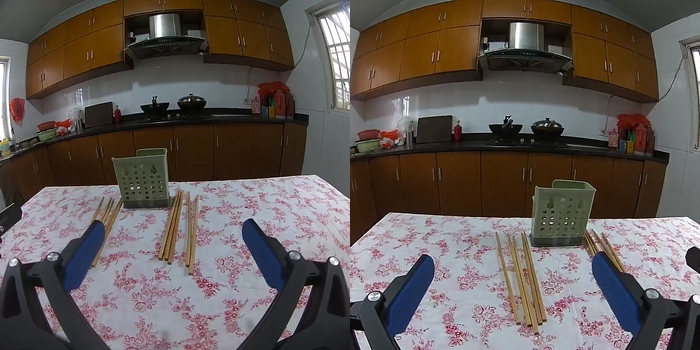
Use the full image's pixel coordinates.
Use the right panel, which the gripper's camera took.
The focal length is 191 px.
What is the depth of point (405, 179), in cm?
150.8
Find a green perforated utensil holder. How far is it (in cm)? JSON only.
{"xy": [559, 214], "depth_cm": 40.1}
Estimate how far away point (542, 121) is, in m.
1.645
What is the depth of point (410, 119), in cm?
181.0
